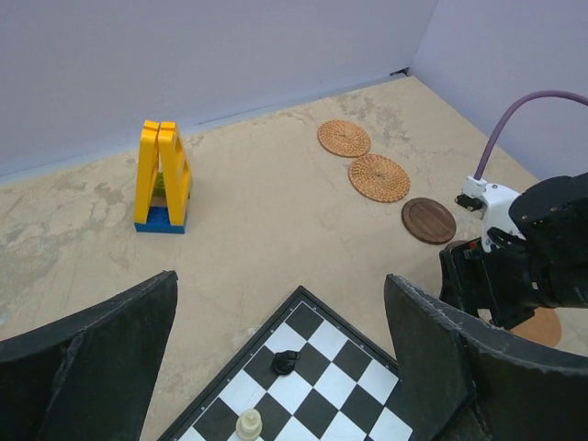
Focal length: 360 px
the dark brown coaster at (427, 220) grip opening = 3.5 in.
